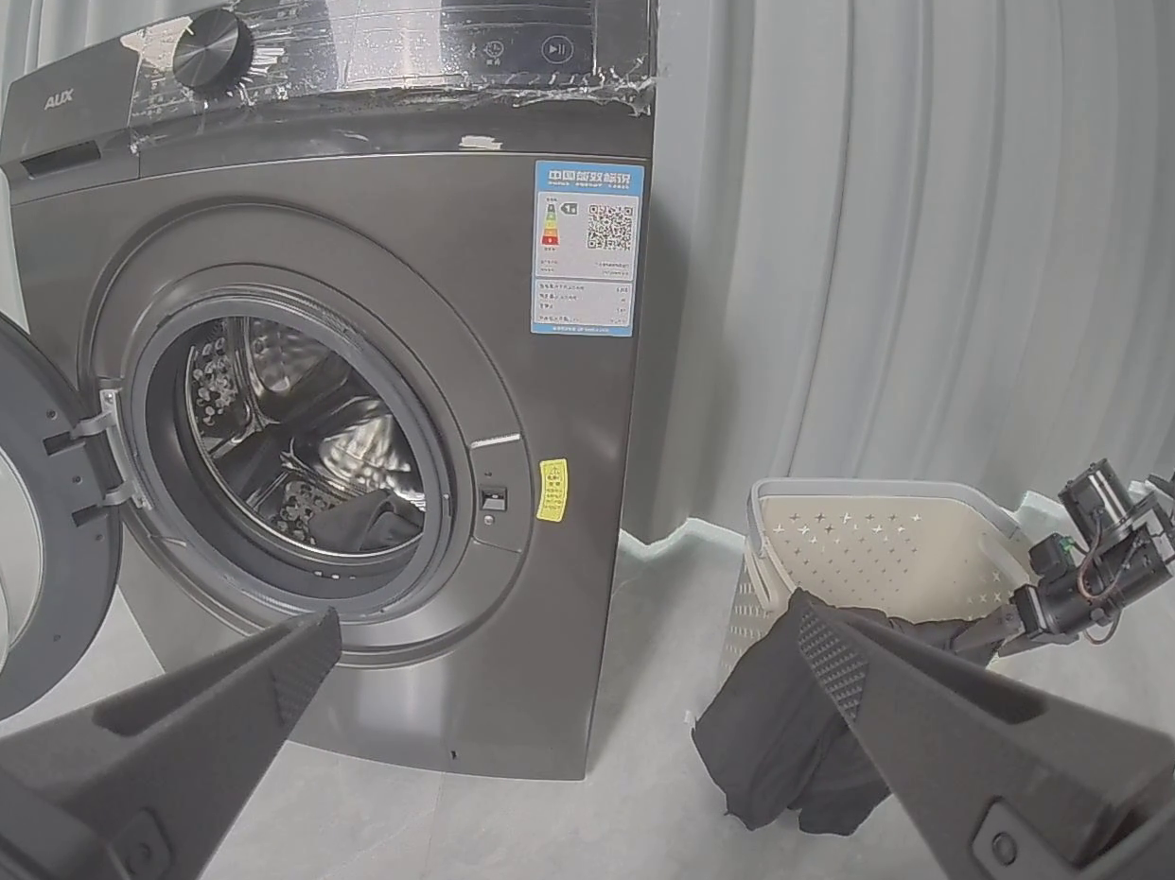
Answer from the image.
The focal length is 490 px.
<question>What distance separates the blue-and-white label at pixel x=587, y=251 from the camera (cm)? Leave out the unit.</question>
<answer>30.3</answer>
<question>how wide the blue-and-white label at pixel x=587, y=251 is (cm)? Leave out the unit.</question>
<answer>6.5</answer>
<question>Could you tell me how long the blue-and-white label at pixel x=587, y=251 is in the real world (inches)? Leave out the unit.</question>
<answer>4.3</answer>
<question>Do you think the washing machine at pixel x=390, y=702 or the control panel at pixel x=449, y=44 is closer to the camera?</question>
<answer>control panel</answer>
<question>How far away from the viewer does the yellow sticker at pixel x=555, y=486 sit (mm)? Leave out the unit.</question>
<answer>361</answer>
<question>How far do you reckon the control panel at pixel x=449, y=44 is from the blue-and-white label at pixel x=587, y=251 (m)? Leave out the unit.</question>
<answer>0.154</answer>
